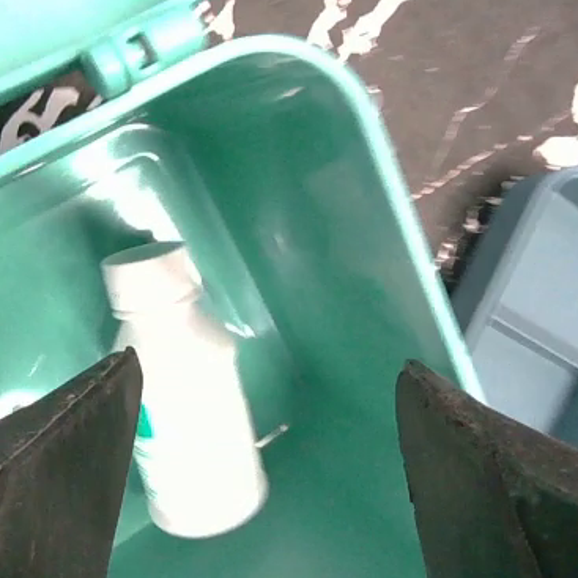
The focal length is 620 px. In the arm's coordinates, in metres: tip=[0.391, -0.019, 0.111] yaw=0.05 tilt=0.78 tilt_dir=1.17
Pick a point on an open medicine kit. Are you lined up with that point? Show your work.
Open medicine kit: pixel (394, 211)
Spot straight below the gripper: (195, 318)
Gap right in the image ≈ 0.021 m
Gap up in the image ≈ 0.039 m
Image right, in the arm's axes = (cos(yaw), sin(yaw)) = (cos(0.05), sin(0.05)) = (0.999, 0.050)
Image up, in the arm's axes = (-sin(yaw), cos(yaw)) = (-0.050, 0.999)
Move = gap right × image right + gap up × image up = 0.021 × (0.999, 0.050) + 0.039 × (-0.050, 0.999) = (0.019, 0.040) m
New position = tip + move = (0.391, -0.019) + (0.019, 0.040) = (0.410, 0.021) m
Length of the move = √(0.019² + 0.040²) = 0.044 m
Lined up (within 0.02 m)? 0.044 ≥ 0.02, so no
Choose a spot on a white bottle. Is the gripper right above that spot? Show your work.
White bottle: pixel (181, 400)
Spot straight below the gripper: (195, 318)
Gap right in the image ≈ -0.006 m
Gap up in the image ≈ -0.027 m
Image right, in the arm's axes = (cos(yaw), sin(yaw)) = (cos(0.05), sin(0.05)) = (0.999, 0.050)
Image up, in the arm's axes = (-sin(yaw), cos(yaw)) = (-0.050, 0.999)
Move = gap right × image right + gap up × image up = -0.006 × (0.999, 0.050) + (-0.027) × (-0.050, 0.999) = (-0.005, -0.027) m
New position = tip + move = (0.391, -0.019) + (-0.005, -0.027) = (0.386, -0.046) m
Length of the move = √((-0.005)² + (-0.027)²) = 0.027 m
Lined up (within 0.02 m)? 0.027 ≥ 0.02, so no
